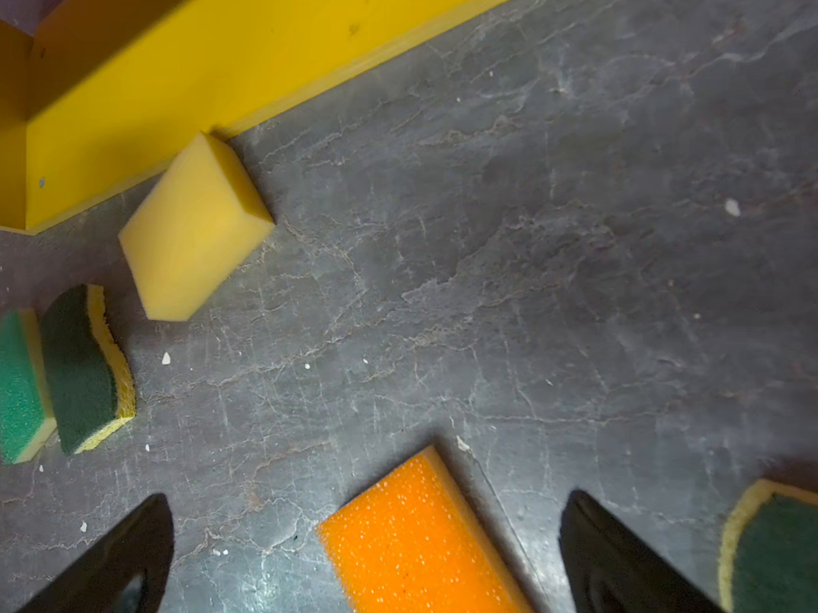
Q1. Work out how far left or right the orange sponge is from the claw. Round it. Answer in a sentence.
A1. In the left-right direction, the orange sponge is displaced from the claw by 2 cm to the right.

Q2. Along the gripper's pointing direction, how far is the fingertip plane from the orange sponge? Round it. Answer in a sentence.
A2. The remaining forward travel before the fingers are even with the orange sponge is 5 cm.

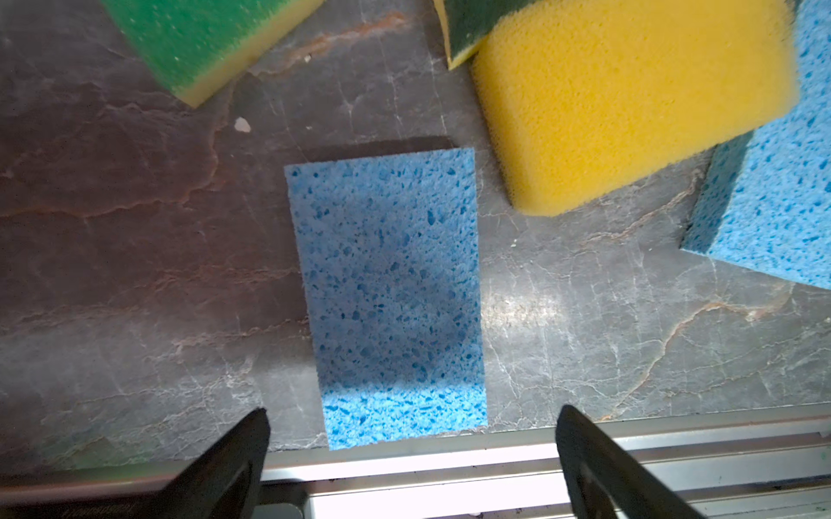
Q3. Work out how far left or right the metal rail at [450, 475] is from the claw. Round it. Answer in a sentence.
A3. In the left-right direction, the metal rail at [450, 475] is displaced from the claw by 2 cm to the right.

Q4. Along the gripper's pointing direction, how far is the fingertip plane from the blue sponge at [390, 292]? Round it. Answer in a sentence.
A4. The remaining forward travel before the fingers are even with the blue sponge at [390, 292] is 4 cm.

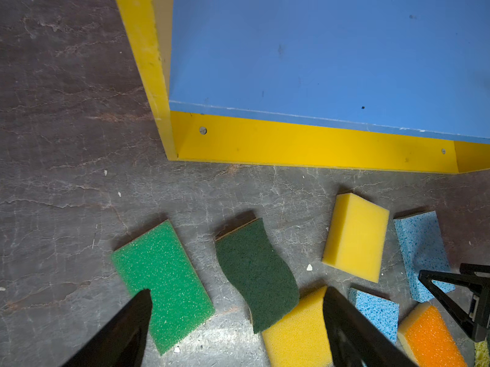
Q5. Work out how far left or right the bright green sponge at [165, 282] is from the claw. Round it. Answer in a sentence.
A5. In the left-right direction, the bright green sponge at [165, 282] is displaced from the claw by 8 cm to the left.

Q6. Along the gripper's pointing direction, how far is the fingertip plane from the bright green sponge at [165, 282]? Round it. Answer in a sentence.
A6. The remaining forward travel before the fingers are even with the bright green sponge at [165, 282] is 9 cm.

